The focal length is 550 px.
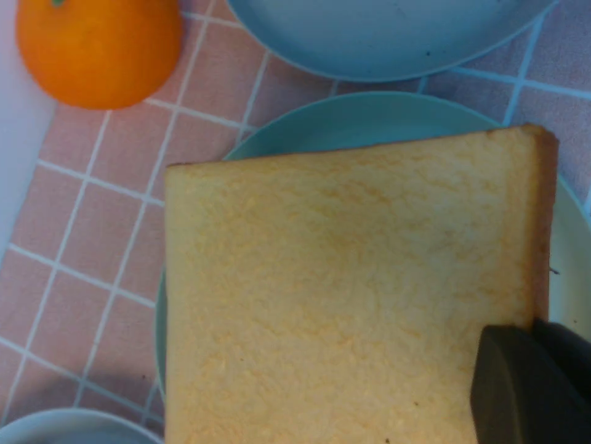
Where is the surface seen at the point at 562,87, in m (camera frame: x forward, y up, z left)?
(0.255, 0.062, -0.123)

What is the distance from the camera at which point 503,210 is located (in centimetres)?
11.0

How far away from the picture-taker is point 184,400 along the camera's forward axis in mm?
141

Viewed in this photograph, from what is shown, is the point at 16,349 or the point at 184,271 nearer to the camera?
the point at 184,271

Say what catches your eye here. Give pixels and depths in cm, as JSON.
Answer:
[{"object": "orange", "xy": [96, 49], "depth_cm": 28.5}, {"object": "top slice", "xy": [340, 290], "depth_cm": 12.5}]

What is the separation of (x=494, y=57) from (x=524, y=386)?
0.713ft

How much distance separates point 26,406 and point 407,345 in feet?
0.91

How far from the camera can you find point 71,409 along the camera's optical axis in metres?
0.29

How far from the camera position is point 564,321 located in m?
0.23

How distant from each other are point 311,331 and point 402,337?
0.02 m

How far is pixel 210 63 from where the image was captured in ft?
1.07

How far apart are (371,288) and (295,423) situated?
0.04m

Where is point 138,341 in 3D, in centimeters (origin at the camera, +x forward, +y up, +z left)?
(30.1, -6.5, 8.5)

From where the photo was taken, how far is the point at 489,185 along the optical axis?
0.11 m

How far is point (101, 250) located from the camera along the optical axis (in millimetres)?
326

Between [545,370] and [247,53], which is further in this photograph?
[247,53]

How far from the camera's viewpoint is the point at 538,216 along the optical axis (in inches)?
4.28

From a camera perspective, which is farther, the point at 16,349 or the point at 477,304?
the point at 16,349
